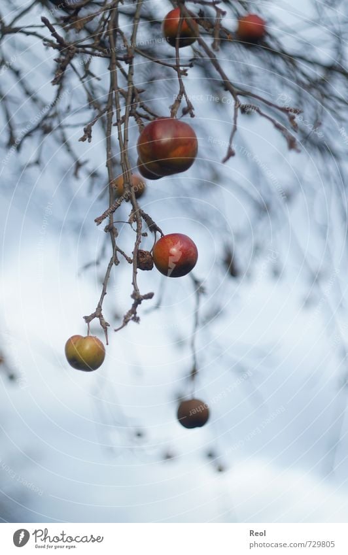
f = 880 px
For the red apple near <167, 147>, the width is 69 millimeters.
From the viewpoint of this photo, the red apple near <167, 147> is 972 millimeters away.
